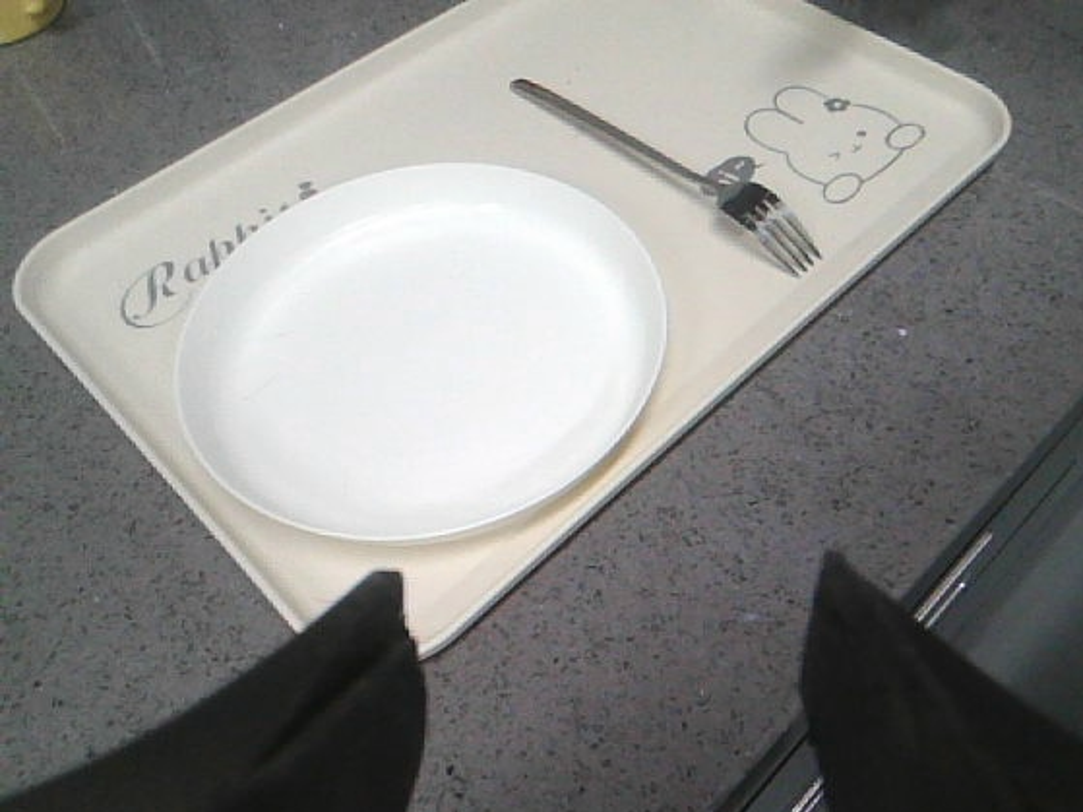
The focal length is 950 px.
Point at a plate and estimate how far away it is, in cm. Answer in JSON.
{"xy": [429, 347], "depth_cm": 37.5}
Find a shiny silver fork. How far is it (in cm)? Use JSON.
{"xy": [746, 202], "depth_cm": 39.6}
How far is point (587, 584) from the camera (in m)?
0.319
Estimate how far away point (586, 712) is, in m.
0.294
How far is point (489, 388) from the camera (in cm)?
36.2
